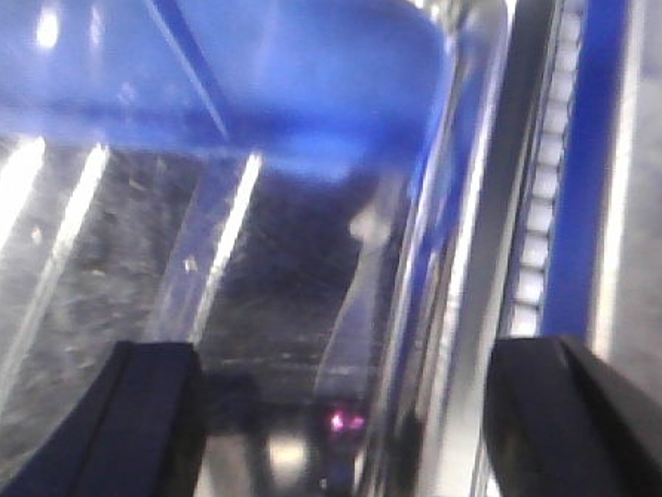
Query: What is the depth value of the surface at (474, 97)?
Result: About 226 mm.
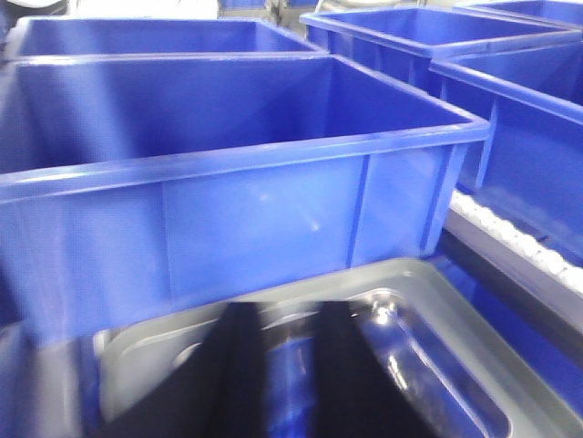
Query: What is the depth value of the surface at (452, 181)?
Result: About 479 mm.
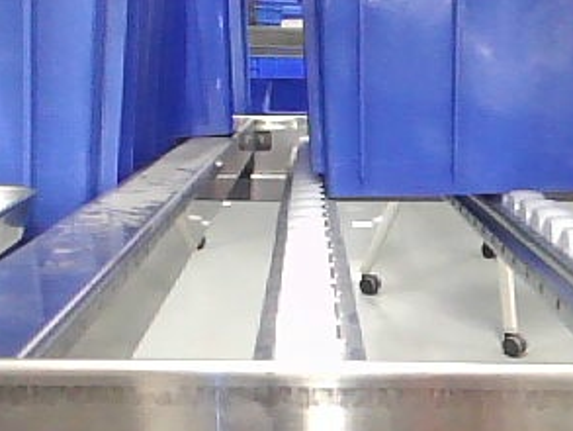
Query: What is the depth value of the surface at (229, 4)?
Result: About 847 mm.
